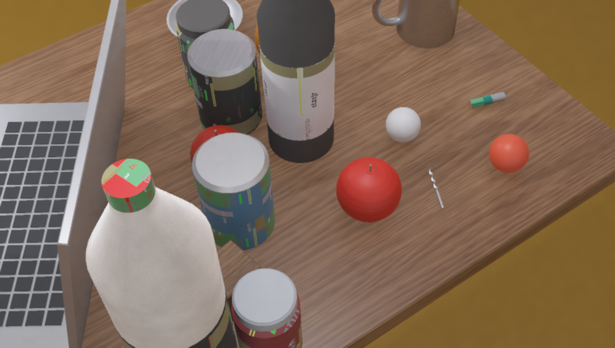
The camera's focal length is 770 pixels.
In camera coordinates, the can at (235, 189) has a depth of 0.715 m.
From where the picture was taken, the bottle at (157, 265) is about 0.496 m away.
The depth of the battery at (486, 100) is 0.910 m.
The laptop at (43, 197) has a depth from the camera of 0.833 m.
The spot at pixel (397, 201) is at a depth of 0.791 m.
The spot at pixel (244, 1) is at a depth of 1.042 m.
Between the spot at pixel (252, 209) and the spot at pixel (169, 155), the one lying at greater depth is the spot at pixel (169, 155).
